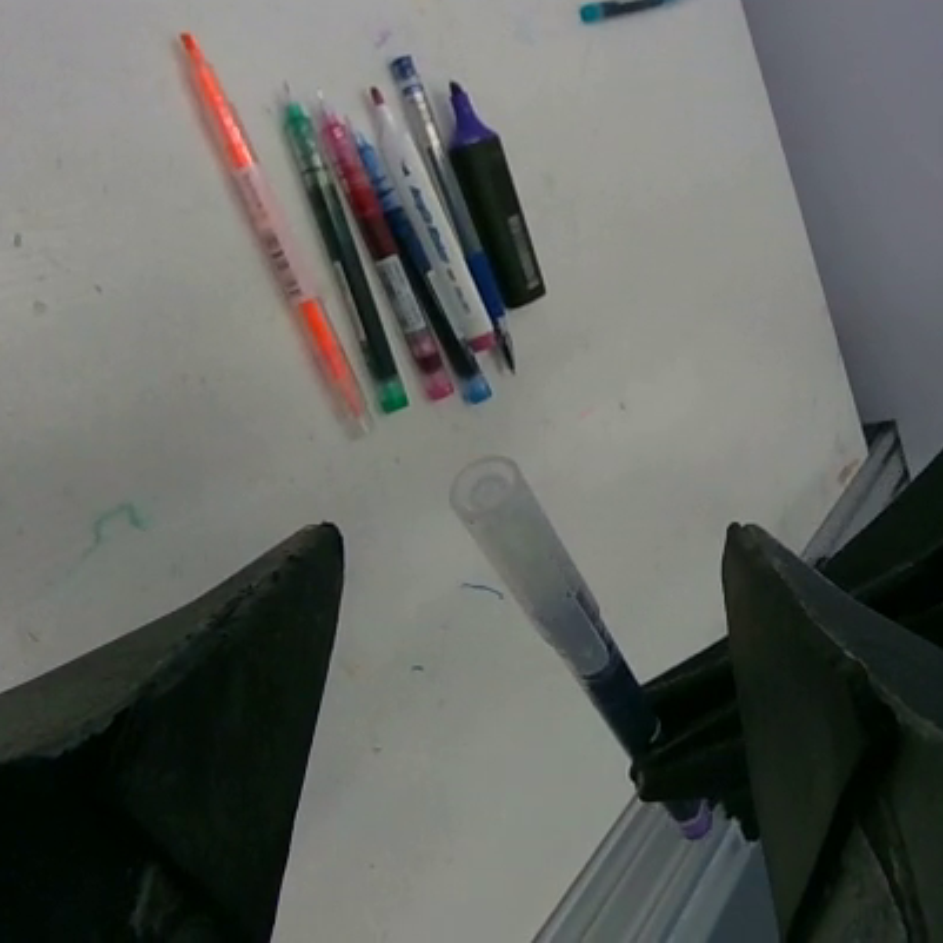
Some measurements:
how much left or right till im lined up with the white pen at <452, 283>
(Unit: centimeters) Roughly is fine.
5 centimeters to the left, roughly.

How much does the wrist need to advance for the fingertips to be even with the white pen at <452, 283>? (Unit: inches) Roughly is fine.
The white pen at <452, 283>: 8 inches.

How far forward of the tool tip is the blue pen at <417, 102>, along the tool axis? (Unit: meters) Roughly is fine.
About 0.26 meters.

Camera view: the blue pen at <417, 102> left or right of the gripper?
Confirmed: left.

